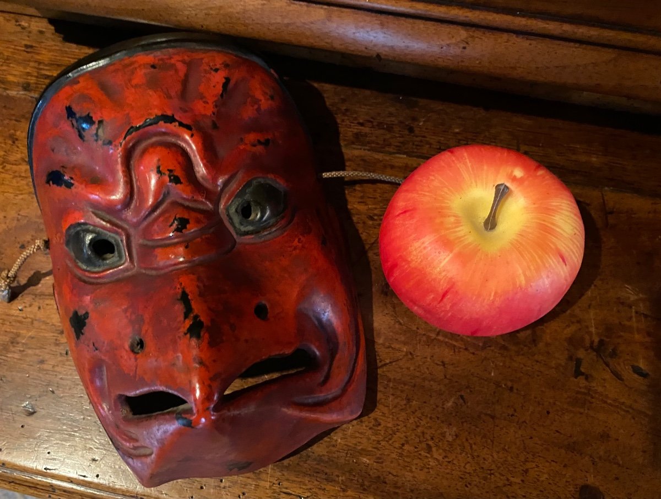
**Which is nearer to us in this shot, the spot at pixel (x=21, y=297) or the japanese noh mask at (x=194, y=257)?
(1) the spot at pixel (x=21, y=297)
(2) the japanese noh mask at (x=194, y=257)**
(2) the japanese noh mask at (x=194, y=257)

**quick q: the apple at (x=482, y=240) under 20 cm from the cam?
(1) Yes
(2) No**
(2) No

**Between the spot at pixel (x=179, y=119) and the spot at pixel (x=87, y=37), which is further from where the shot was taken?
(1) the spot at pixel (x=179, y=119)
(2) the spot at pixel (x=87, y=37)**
(2) the spot at pixel (x=87, y=37)

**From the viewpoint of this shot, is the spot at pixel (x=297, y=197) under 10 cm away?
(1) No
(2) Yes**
(1) No

